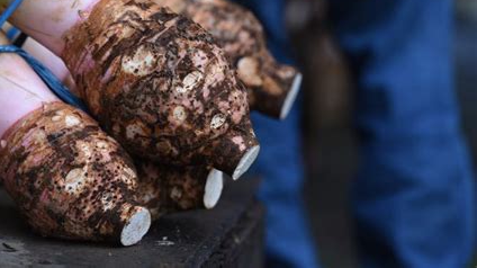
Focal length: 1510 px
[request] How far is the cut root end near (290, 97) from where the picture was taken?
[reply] about 1029 millimeters
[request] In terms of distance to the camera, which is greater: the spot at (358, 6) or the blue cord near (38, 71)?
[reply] the spot at (358, 6)
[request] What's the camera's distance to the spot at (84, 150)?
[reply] about 894 millimeters
